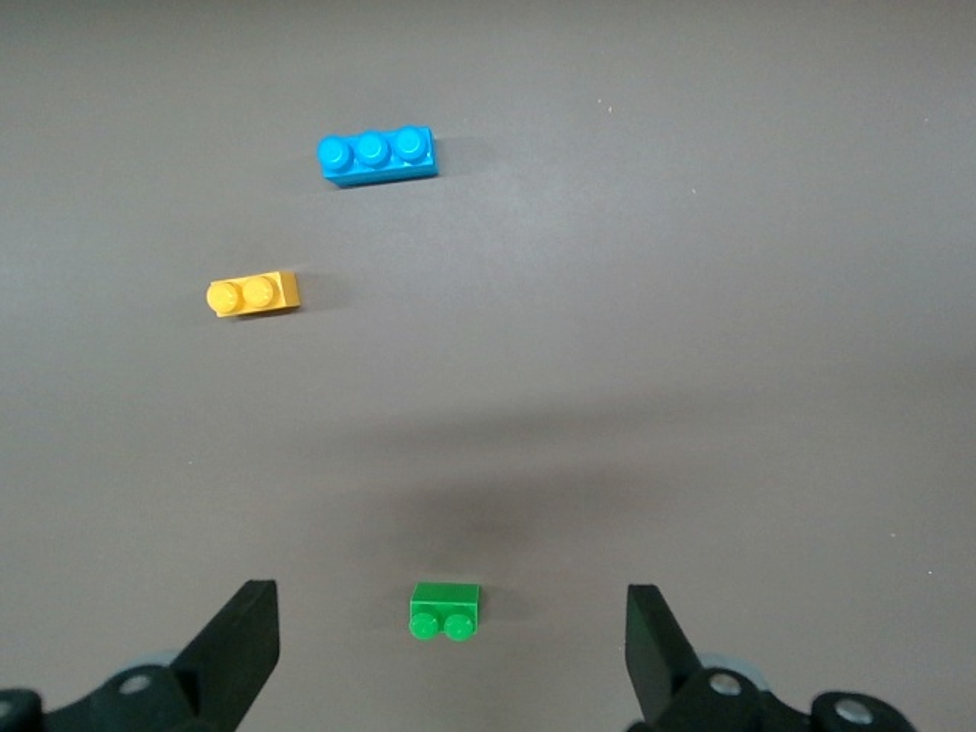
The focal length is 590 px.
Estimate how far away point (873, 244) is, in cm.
52.5
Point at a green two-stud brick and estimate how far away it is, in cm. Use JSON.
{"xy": [443, 609], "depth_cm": 54.0}
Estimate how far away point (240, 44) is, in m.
0.516
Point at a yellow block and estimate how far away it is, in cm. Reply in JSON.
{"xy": [272, 290], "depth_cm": 50.0}
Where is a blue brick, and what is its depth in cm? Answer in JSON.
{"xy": [363, 159], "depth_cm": 48.0}
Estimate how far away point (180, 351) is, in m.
0.554
